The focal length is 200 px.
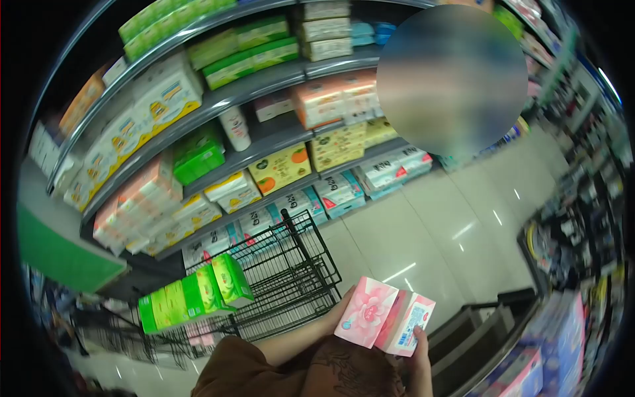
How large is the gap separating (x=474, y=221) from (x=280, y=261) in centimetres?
219.6

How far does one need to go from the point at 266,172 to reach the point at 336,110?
451 mm

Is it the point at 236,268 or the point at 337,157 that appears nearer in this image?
the point at 236,268

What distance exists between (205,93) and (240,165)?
0.35 metres

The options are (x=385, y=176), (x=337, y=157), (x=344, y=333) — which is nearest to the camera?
(x=344, y=333)

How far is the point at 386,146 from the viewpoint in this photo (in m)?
1.45

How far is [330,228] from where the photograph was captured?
1.54 meters

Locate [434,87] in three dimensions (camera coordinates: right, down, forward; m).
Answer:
(1.005, -1.191, 1.453)

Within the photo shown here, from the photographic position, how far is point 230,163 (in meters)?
0.78

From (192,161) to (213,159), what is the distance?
8.8cm

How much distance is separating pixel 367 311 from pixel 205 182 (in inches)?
31.80

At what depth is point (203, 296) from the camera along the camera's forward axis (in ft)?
1.63

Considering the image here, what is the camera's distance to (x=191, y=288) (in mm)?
539

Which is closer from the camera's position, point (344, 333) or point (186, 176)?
point (344, 333)

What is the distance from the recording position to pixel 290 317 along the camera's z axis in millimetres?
1126

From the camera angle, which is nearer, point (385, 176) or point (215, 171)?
point (215, 171)

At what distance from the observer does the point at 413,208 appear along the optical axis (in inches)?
72.09

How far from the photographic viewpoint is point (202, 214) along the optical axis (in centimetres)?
91.8

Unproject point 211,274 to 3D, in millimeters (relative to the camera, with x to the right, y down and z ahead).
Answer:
(-360, 191, 533)

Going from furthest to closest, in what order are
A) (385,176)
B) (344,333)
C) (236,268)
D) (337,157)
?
(385,176)
(337,157)
(236,268)
(344,333)

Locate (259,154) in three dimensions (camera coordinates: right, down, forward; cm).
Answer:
(-29.4, -25.2, 81.3)

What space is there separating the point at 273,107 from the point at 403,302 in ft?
3.01

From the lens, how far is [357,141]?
1036 millimetres
